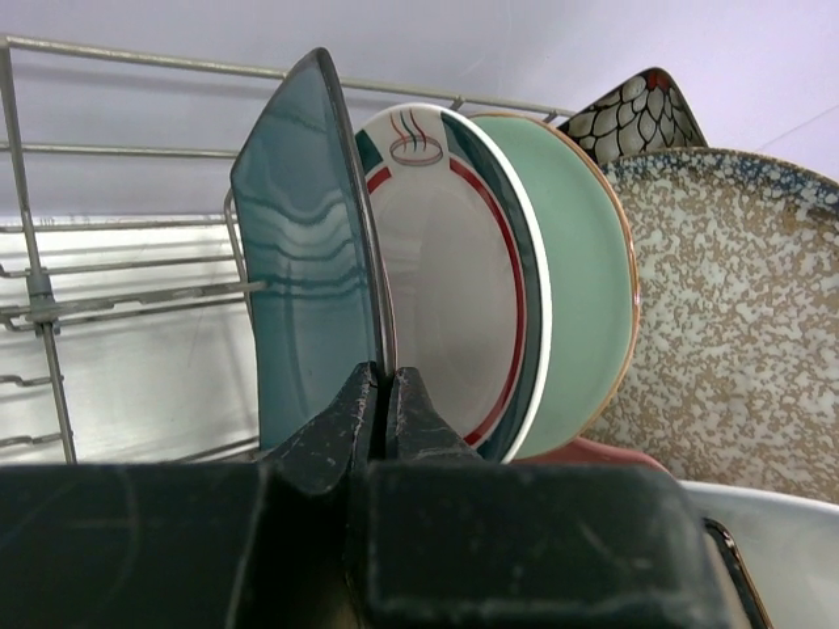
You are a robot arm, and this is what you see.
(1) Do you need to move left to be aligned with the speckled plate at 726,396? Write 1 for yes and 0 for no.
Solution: 0
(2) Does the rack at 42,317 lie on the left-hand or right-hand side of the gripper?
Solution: left
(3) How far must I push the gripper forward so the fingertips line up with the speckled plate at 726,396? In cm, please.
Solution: 5.5
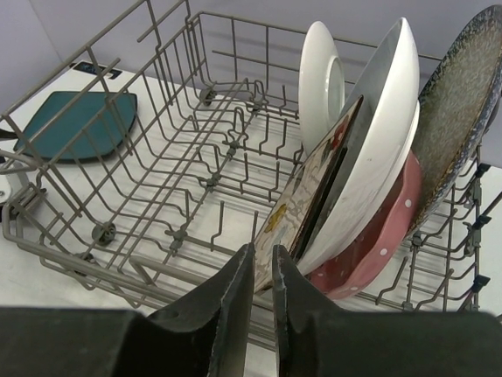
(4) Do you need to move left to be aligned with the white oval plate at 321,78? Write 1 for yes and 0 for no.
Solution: 0
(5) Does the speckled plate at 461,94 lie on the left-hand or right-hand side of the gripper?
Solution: right
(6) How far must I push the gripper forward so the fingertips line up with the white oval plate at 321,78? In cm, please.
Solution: 31.9
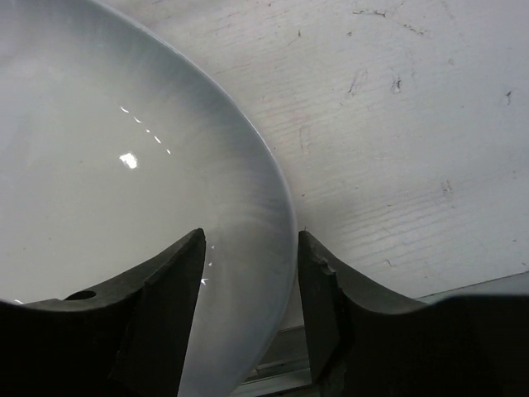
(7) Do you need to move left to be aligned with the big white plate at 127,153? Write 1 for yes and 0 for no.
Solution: 1
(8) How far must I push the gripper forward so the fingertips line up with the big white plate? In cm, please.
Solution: 4.3
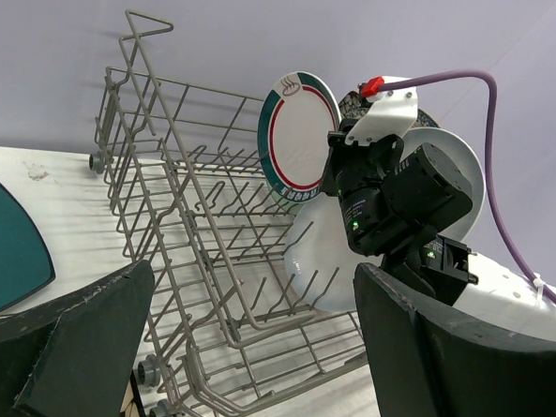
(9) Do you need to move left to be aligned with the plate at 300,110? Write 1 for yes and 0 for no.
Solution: 0
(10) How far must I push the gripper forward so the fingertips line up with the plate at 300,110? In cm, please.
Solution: 39.4
